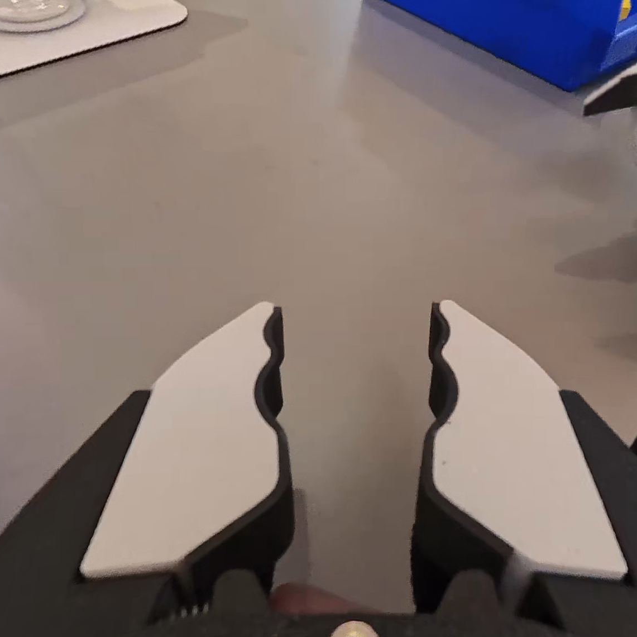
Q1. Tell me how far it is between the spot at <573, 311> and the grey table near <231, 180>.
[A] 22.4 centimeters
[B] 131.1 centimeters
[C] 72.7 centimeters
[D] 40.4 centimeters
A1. A

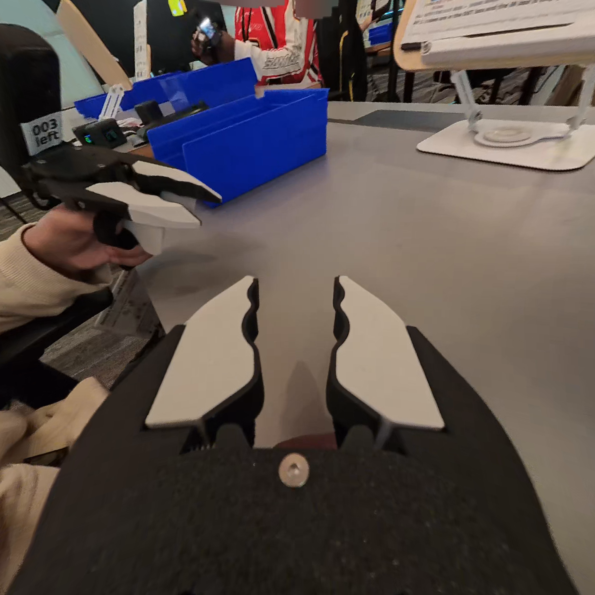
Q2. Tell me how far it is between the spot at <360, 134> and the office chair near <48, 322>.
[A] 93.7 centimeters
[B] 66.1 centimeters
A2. B

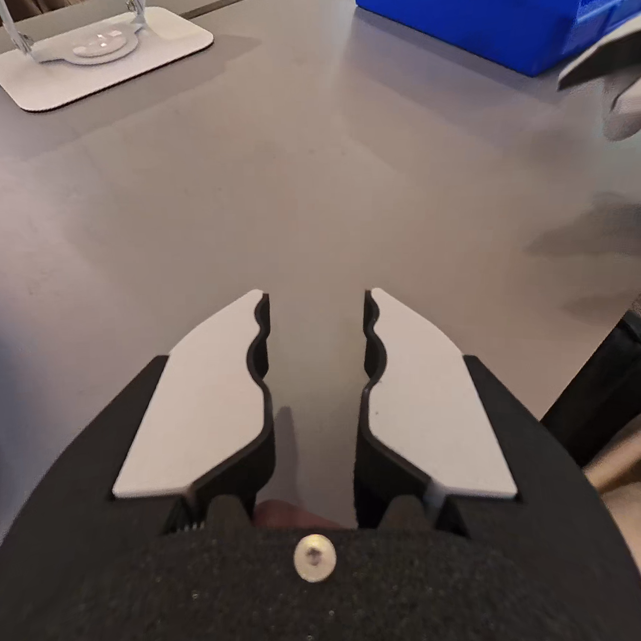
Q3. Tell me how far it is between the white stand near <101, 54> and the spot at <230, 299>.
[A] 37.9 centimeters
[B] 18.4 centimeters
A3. A

